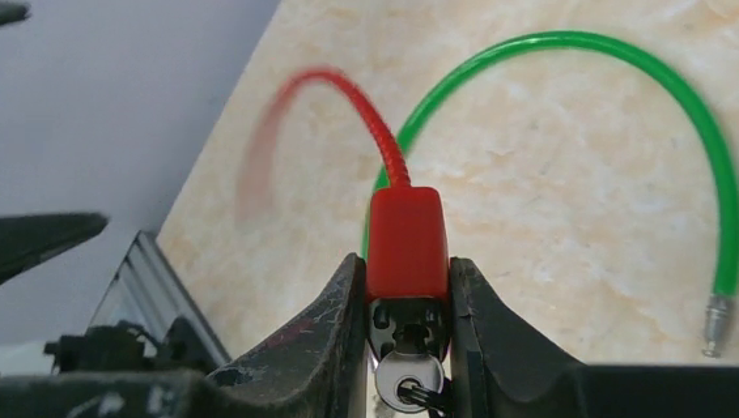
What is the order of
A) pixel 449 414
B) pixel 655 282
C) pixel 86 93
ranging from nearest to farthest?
pixel 449 414, pixel 655 282, pixel 86 93

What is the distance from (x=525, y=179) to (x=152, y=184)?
0.582 m

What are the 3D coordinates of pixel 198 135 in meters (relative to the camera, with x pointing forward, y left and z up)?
(0.824, 0.238, 0.105)

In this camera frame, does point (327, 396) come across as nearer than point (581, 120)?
Yes

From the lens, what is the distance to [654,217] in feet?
1.095

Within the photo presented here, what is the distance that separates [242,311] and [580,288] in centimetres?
37.6

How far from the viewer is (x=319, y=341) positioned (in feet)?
0.296

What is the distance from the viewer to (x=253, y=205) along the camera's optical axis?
26.04 inches

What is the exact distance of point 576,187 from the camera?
0.377 metres

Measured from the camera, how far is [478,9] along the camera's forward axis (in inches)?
19.47

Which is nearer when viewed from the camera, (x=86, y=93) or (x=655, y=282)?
(x=655, y=282)

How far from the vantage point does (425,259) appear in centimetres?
12.3

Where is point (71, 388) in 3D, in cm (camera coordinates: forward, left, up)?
(3.5, 1.7, -1.1)

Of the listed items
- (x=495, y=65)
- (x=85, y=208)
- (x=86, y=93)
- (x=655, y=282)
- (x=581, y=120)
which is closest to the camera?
(x=655, y=282)

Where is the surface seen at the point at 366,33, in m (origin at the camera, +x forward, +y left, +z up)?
(0.604, 0.002, 0.189)

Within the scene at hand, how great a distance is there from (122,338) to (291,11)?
437mm

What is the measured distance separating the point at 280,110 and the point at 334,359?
0.620 m

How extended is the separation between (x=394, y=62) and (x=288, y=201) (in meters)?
0.185

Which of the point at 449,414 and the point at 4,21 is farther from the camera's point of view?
the point at 4,21

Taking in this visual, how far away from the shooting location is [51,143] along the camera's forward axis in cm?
73.0

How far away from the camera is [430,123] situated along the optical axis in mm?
496

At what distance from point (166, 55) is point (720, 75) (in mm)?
656

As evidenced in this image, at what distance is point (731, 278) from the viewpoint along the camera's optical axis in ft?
0.941
